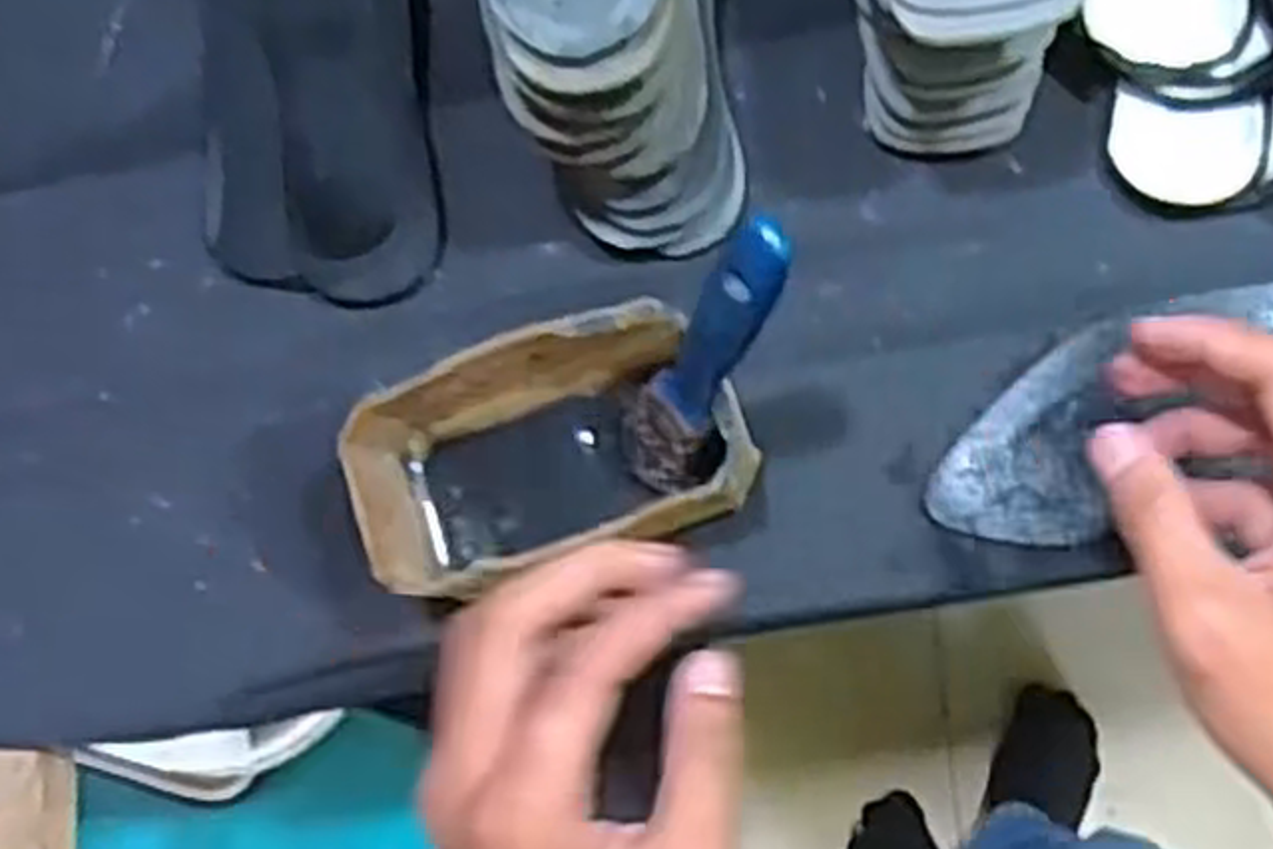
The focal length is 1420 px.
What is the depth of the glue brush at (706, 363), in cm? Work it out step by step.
Edges: (758, 215), (646, 491)
Physical span across the view ≈ 9.5 cm
Span in pixels = √((758 − 646)² + (491 − 215)²) = 298 px
Distance = focal length × physical span ÷ span in pixels = 1420 × 9.5 ÷ 298 = 45.3 cm
